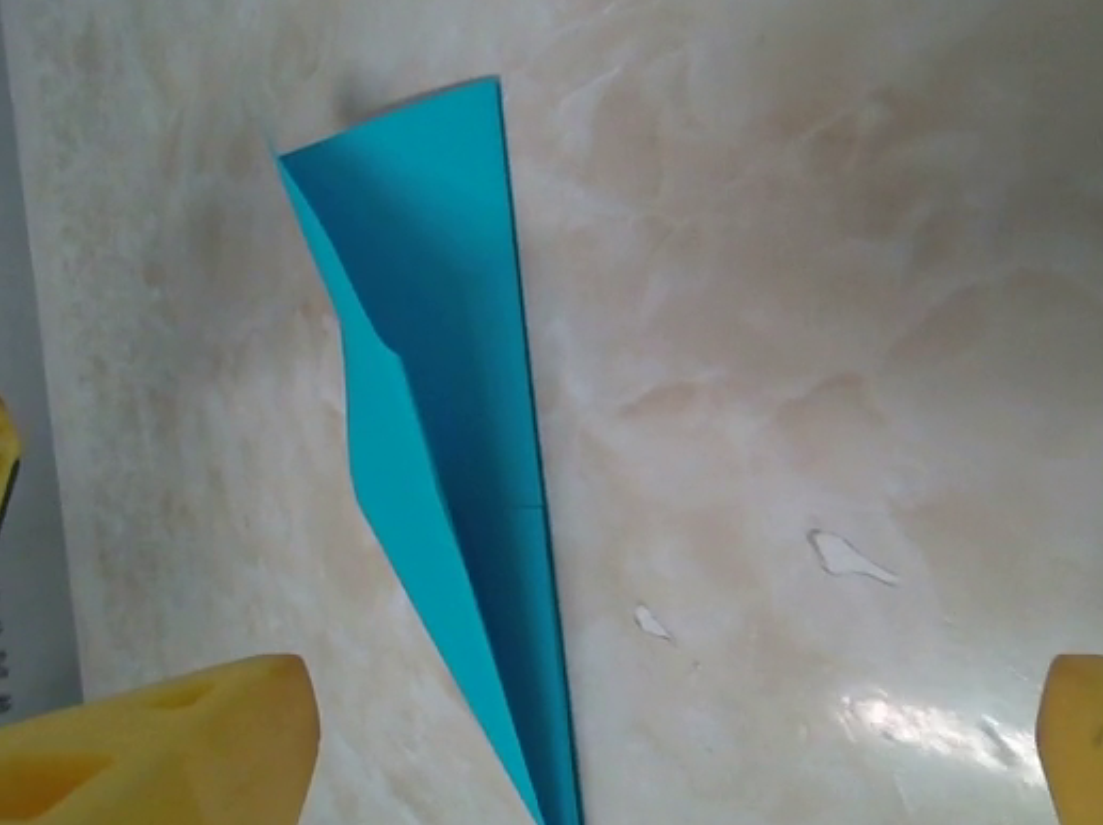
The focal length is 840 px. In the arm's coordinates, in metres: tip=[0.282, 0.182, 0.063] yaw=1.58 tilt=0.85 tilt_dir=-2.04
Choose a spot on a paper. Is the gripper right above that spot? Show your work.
Paper: pixel (444, 414)
Where the gripper would land: (920, 584)
Offset right in the image ≈ -0.119 m
Offset up in the image ≈ 0.017 m
Image right, in the arm's axes = (cos(yaw), sin(yaw)) = (cos(1.58), sin(1.58)) = (-0.009, 1.000)
Image up, in the arm's axes = (-sin(yaw), cos(yaw)) = (-1.000, -0.009)
Move = offset right · image right + offset up · image up = -0.119 · (-0.009, 1.000) + 0.017 · (-1.000, -0.009) = (-0.016, -0.119) m
Target = tip + move = (0.282, 0.182) + (-0.016, -0.119) = (0.266, 0.063) m
Length of the move = √((-0.016)² + (-0.119)²) = 0.120 m
Lined up (within 0.02 m)? 0.120 ≥ 0.02, so no
